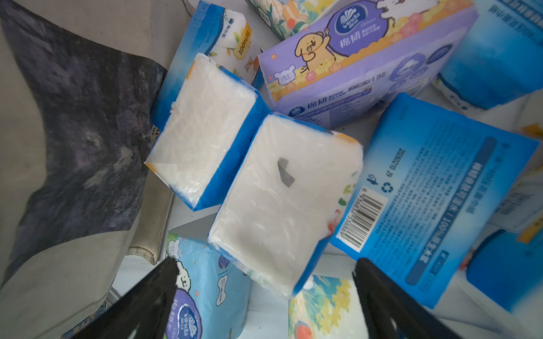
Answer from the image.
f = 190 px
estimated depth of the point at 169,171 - 13.7 centimeters
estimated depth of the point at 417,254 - 13.9 centimeters
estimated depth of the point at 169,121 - 14.3 centimeters
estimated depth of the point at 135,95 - 18.2 centimeters
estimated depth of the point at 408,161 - 14.4 centimeters
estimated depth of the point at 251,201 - 11.5 centimeters
